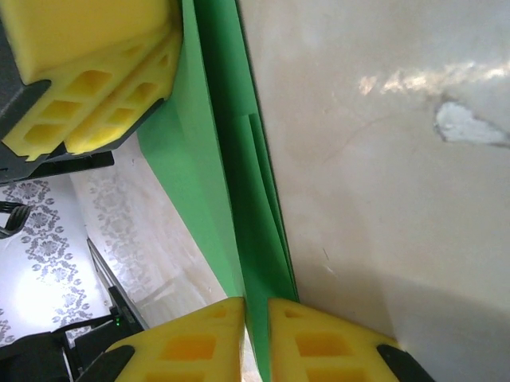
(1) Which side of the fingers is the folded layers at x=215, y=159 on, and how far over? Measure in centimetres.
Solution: Approximately 1.2 centimetres to the left.
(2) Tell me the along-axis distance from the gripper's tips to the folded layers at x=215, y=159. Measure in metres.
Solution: 0.019 metres along the approach axis.
